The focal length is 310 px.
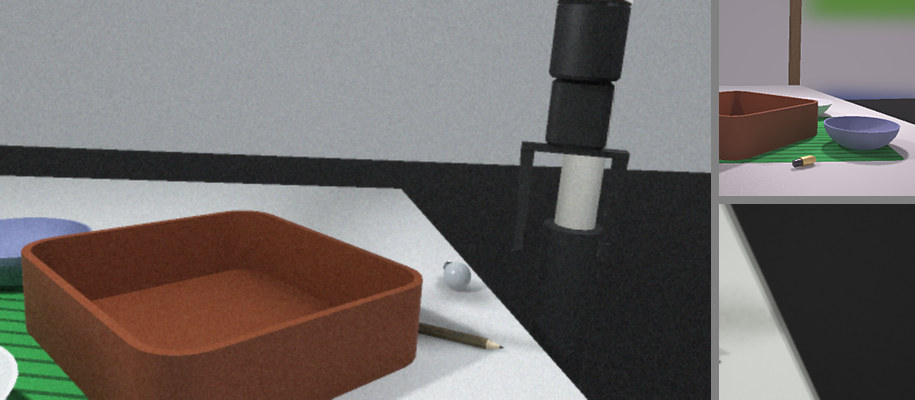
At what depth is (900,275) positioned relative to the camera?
84.9cm

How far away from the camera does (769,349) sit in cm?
19.8

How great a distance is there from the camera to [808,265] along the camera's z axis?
810 mm

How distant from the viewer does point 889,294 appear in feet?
2.824

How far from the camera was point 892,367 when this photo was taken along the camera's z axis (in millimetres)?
928

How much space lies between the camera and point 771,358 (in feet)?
0.656

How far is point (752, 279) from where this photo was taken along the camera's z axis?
18.4cm

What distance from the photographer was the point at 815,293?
2.737ft
